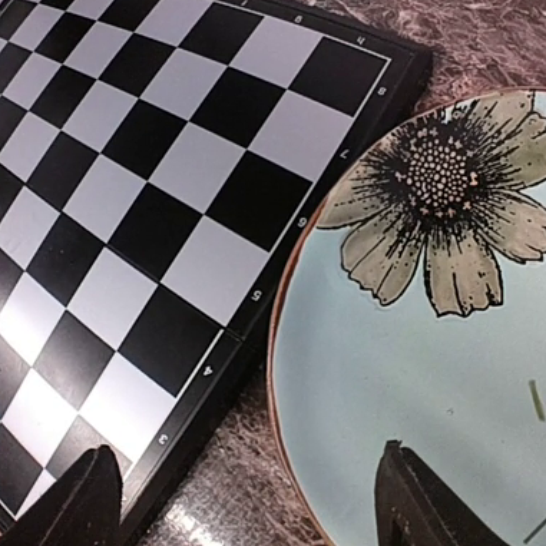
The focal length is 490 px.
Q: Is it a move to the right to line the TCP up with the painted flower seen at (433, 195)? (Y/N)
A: Y
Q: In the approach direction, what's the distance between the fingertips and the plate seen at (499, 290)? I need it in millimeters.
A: 73 millimeters
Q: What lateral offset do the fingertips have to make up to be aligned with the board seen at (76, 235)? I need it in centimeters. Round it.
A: 8 centimeters left
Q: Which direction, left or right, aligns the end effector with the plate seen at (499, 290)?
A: right
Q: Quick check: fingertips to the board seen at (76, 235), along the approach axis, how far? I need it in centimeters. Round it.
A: 12 centimeters
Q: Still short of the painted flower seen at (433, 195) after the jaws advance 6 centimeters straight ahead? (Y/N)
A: Y
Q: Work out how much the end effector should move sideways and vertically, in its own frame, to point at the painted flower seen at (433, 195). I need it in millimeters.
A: 69 millimeters right, 22 millimeters up
